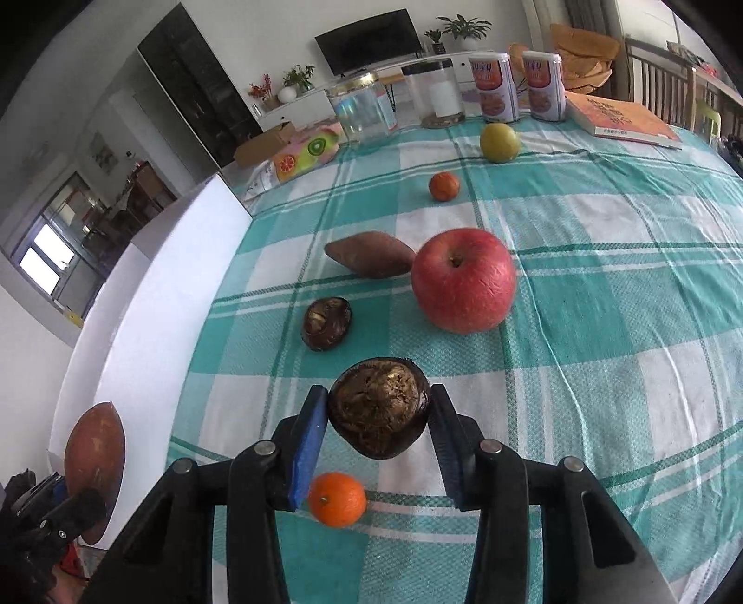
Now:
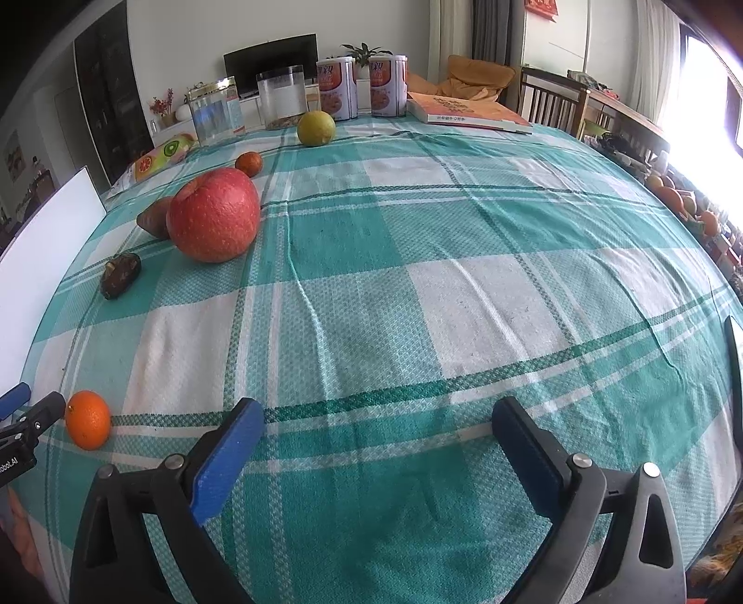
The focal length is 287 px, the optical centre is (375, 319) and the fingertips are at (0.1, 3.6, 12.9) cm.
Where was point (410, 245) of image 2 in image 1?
[637, 328]
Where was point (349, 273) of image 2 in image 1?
[598, 360]
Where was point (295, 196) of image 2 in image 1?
[520, 244]
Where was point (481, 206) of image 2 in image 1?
[677, 276]
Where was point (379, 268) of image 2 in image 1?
[618, 356]
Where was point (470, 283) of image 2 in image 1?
[675, 375]
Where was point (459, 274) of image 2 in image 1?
[670, 366]
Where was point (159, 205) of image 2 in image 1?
[367, 244]
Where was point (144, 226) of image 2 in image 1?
[341, 260]
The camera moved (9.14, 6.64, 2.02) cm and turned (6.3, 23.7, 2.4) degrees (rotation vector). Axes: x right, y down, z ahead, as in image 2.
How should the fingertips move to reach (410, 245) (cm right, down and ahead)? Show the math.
In image 1: (637, 328)
Lens distortion: significant, but it mostly cancels in the depth
Without the rotation = (637, 328) rotated by (-6.3, -23.7, -2.4) degrees = (474, 348)
Shift in y = 348 - 245 = 103 px
Pixels from centre = 348 - 319 = 29 px
Depth = (focal length · move down - pixels from centre · move ahead) / shift = (287 · 6.64 - 29 · 2.02) / 103 = (1905.68 - 58.58) / 103 = 1847.1 / 103 = 17.9 cm
Right of the camera ≈ 2.3 cm
Down from the camera ≈ -4.8 cm
From the fingertips = (right, down, depth) - fingertips = (2.3, -4.8, 17.9) - (0.1, 3.6, 12.9) = (2.2, -8.4, 5.0) cm
Between the fingers? no
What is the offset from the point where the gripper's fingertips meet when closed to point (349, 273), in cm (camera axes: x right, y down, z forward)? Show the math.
In image 1: (598, 360)
Lens distortion: significant, but it mostly cancels in the depth
Without the rotation = (598, 360) rotated by (-6.3, -23.7, -2.4) degrees = (451, 377)
Shift in y = 377 - 273 = 104 px
Pixels from centre = 377 - 319 = 58 px
Depth = (focal length · move down - pixels from centre · move ahead) / shift = (287 · 6.64 - 58 · 2.02) / 104 = (1905.68 - 117.16) / 104 = 1788.52 / 104 = 17.2 cm
Right of the camera = (x - centre x) · depth / focal length = (349 - 375) · 17.2 / 287 = -1.6 cm
Down from the camera = (y - centre y) · depth / focal length = (273 - 319) · 17.2 / 287 = -2.8 cm
From the fingertips = (right, down, depth) - fingertips = (-1.6, -2.8, 17.2) - (0.1, 3.6, 12.9) = (-1.7, -6.4, 4.3) cm
Between the fingers? no
